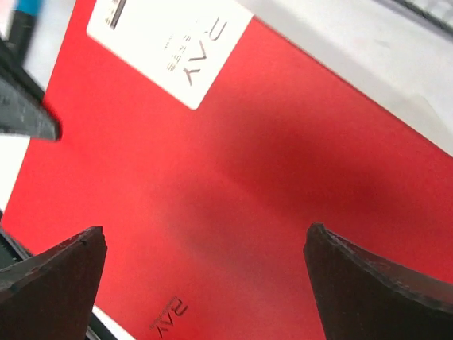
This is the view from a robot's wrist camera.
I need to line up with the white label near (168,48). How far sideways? For the white label near (168,48): 2 cm left.
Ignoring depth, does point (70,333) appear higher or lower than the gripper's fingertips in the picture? In the picture, point (70,333) appears lower than the gripper's fingertips.
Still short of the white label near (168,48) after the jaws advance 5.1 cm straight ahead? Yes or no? yes
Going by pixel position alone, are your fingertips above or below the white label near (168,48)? In the 2D image, the fingertips are below the white label near (168,48).
